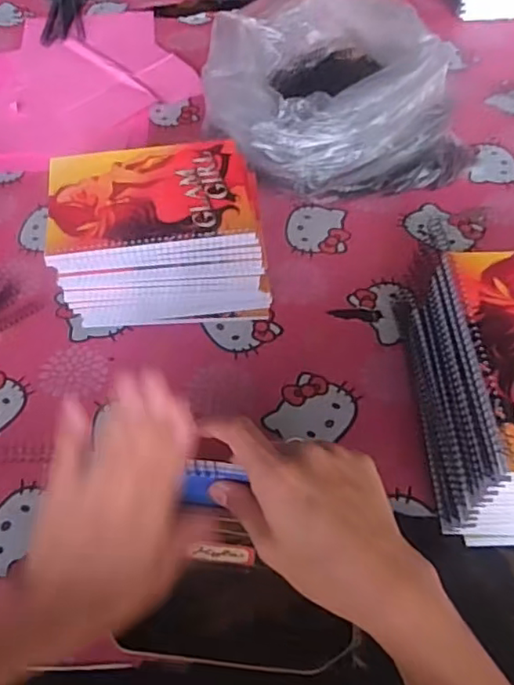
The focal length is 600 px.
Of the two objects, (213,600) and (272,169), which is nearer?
(213,600)

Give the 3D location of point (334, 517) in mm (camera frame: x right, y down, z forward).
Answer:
(40, 94, 325)

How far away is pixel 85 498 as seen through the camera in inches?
13.84

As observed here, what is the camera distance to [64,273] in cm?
56.9

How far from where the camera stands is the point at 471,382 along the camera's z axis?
46.0cm

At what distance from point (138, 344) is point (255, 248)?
0.156 metres

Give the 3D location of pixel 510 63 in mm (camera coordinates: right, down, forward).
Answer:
(378, -423, 955)

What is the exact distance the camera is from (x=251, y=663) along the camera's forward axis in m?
0.460

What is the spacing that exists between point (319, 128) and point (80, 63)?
473mm

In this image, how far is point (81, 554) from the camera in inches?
13.82

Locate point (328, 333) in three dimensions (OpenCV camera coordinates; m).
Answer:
(0.071, -0.009, 0.635)

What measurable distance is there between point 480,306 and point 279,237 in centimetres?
28.6

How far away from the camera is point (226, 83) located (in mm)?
687

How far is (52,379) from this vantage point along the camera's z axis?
0.584 metres

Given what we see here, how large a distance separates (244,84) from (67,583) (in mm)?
554

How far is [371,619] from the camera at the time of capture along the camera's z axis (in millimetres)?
321

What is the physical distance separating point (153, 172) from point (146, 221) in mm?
74

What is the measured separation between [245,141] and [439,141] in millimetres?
253

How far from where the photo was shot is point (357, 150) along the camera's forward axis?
2.284 ft
